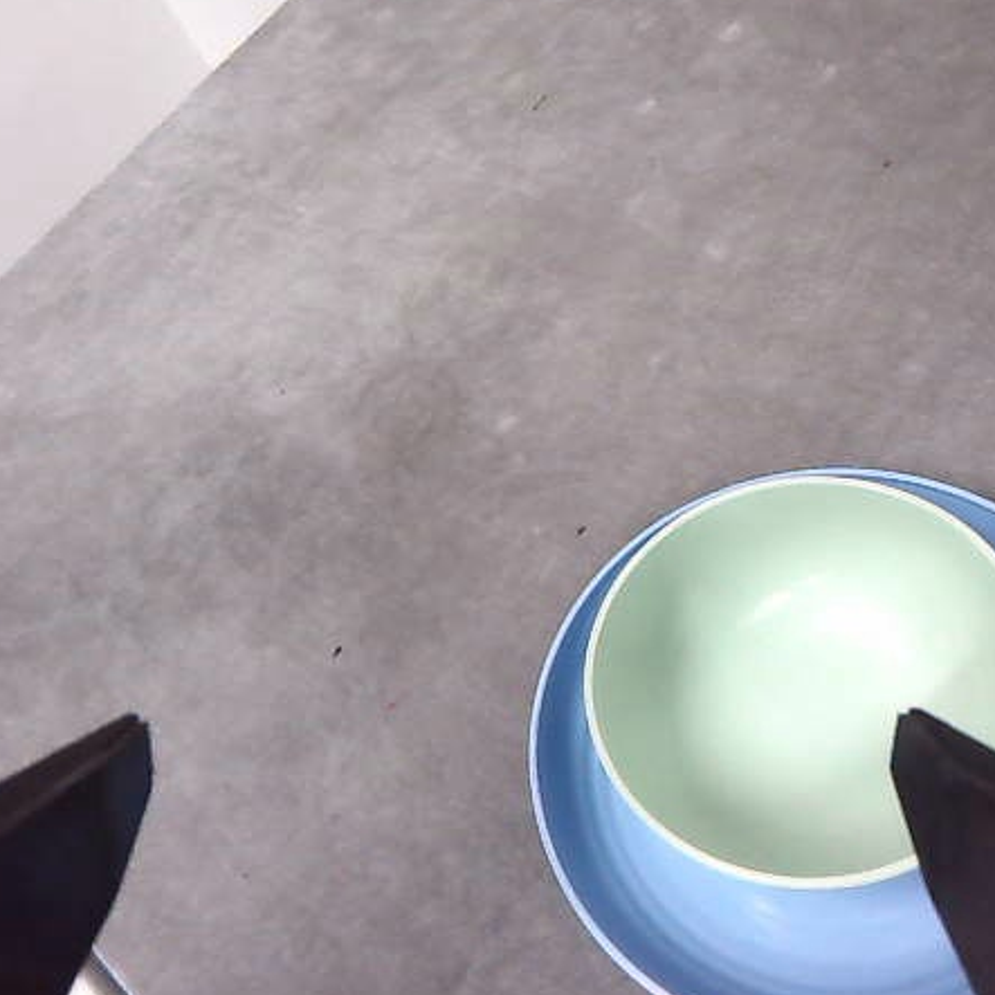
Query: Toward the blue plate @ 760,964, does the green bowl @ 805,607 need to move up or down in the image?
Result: down
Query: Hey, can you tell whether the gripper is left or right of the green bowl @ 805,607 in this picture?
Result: left
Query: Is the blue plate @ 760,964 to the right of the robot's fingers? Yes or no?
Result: Yes
